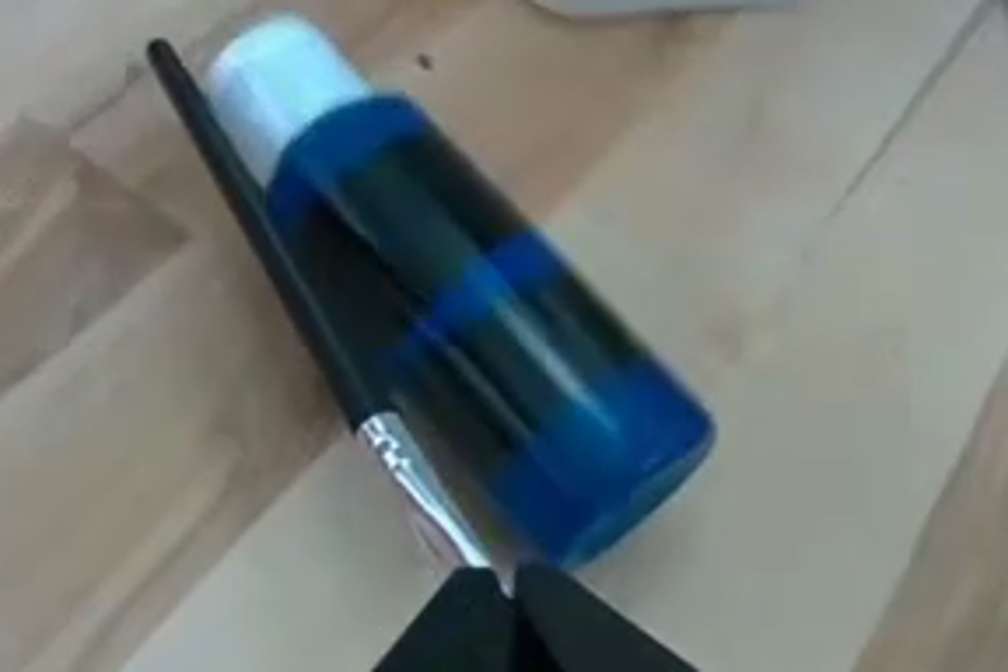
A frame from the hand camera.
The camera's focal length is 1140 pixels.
**Question:** Suppose the robot wants the white cap at pixel column 278, row 82 to leave its view as fast as possible. Should it rotate the camera left or right?
**Answer:** right

**Question:** If the photo were rotated 90 degrees clockwise, which would be further left: the thin paintbrush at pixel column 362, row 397 or the white cap at pixel column 278, row 82?
**Answer:** the thin paintbrush

